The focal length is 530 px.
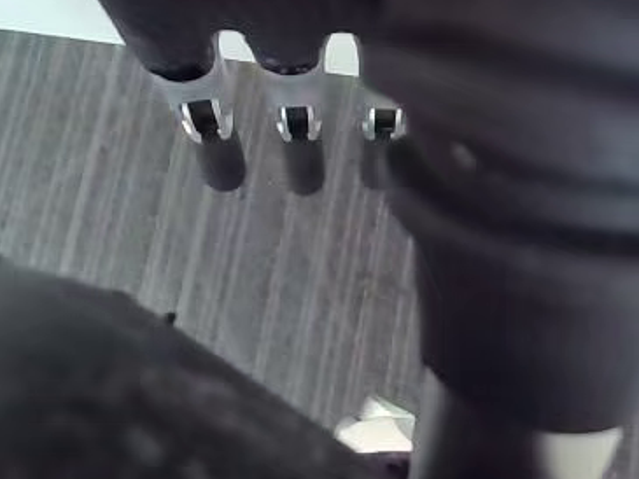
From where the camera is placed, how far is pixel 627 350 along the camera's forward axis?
6.8 centimetres

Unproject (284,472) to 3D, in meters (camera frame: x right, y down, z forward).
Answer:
(-0.004, 0.028, 0.065)

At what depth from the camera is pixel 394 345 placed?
0.593m

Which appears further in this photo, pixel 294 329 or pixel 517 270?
pixel 294 329

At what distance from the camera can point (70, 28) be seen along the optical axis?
67.3cm

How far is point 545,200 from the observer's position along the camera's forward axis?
61 mm

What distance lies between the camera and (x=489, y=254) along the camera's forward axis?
0.064 m

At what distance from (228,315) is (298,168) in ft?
1.487

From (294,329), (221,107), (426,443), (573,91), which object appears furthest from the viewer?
(294,329)

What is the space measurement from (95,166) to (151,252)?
12.3 cm

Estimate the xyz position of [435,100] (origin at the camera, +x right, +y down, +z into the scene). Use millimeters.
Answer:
(14, -17, 63)

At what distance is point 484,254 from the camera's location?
0.065 meters

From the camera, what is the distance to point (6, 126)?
0.670 meters

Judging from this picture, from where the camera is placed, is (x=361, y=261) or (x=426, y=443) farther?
(x=361, y=261)

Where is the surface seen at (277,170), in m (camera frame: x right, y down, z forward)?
(-0.047, -0.082, 0.632)

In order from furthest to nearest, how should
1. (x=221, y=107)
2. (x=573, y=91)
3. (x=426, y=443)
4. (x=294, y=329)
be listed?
(x=294, y=329) → (x=221, y=107) → (x=426, y=443) → (x=573, y=91)

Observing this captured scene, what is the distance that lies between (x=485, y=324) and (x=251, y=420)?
3.3 cm

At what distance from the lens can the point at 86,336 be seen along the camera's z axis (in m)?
0.069

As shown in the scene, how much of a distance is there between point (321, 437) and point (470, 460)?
0.083ft

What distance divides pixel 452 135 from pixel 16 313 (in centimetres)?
5.8

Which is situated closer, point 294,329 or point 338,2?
point 338,2

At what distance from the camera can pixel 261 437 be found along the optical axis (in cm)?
6.7
